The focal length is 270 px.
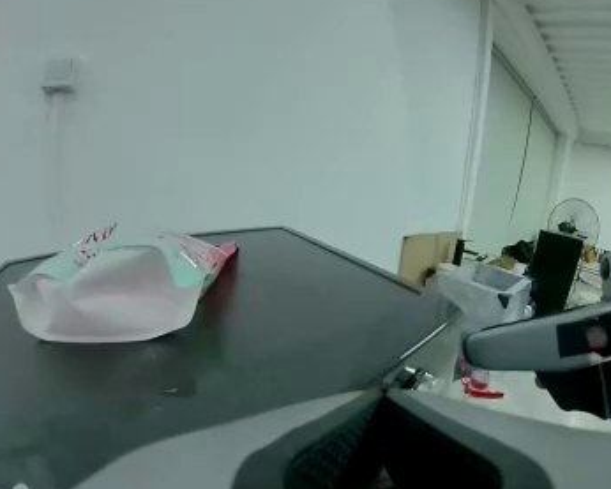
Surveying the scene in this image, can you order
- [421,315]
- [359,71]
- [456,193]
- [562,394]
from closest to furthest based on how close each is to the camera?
[562,394], [421,315], [359,71], [456,193]

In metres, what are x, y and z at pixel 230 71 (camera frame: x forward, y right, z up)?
(0.740, -0.244, 0.513)

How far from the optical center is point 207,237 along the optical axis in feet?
1.800

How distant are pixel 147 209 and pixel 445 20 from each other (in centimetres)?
165.4

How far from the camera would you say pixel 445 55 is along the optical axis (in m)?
1.145

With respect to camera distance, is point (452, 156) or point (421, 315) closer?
point (421, 315)

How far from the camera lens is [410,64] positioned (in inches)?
41.27

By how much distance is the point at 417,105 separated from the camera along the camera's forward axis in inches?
44.76

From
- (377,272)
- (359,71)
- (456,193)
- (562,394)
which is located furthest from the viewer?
(456,193)

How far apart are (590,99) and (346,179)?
3.969 meters

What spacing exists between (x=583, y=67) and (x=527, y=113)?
0.853 m

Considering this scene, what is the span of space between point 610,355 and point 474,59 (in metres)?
1.941

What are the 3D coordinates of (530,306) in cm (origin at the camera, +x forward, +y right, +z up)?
(141.2, 157.0, -43.8)

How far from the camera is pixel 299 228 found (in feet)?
3.281

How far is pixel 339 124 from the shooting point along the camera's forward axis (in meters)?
0.970

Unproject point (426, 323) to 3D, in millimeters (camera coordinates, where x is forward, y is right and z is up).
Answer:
(232, 115, -78)

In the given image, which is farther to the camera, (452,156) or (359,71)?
(452,156)

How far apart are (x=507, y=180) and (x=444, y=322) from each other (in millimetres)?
2991

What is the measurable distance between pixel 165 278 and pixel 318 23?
1.015 m

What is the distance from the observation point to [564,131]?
110.62 inches

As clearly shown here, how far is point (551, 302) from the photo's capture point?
1.614 meters

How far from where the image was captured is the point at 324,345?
21.0 cm

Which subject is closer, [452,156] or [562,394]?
[562,394]
